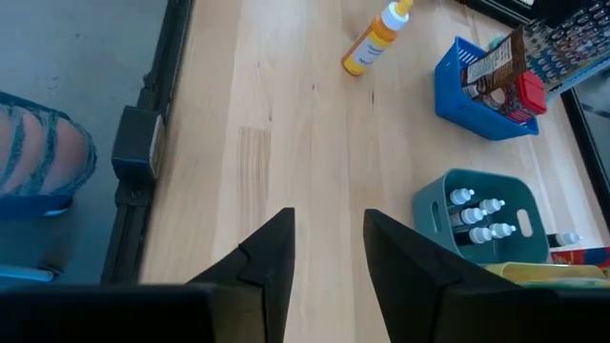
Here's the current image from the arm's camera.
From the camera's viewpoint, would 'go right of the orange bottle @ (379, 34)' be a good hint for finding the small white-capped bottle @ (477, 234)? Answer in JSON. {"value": "yes"}
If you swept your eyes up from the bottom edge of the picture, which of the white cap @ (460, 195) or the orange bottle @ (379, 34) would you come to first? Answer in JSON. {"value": "the white cap"}
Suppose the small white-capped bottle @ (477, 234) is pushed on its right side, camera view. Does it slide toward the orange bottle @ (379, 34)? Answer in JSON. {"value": "yes"}
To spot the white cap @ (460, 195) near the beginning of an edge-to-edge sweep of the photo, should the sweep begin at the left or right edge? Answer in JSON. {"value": "right"}
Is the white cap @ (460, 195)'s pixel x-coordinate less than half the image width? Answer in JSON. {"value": "no"}
